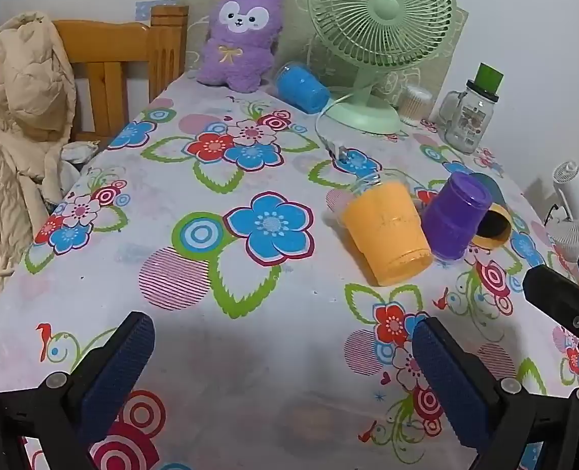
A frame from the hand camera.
1. At what distance from the camera does the point at (x=355, y=453) appear (mm)?
around 162 millimeters
2. In terms of distance from the camera, does the point at (x=80, y=353) exceed the point at (x=528, y=291)?
yep
3. does the point at (x=440, y=1) exceed 500 millimeters in distance from the camera
nope
4. What distance separates the point at (x=13, y=218) from the camera (mm)?
around 269 millimeters
5. Depth estimate for the point at (x=241, y=416), please. (Unit: mm)
around 169 millimeters
6. What's the depth to the point at (x=165, y=409) (mm)?
around 160 millimeters
7. how far the point at (x=241, y=416) from the point at (x=440, y=1)
(Unit: mm)
around 523 millimeters
8. If you measured straight from the point at (x=165, y=409) to the point at (x=80, y=353) with a ruler, what would you get (mm)?
around 72 millimeters
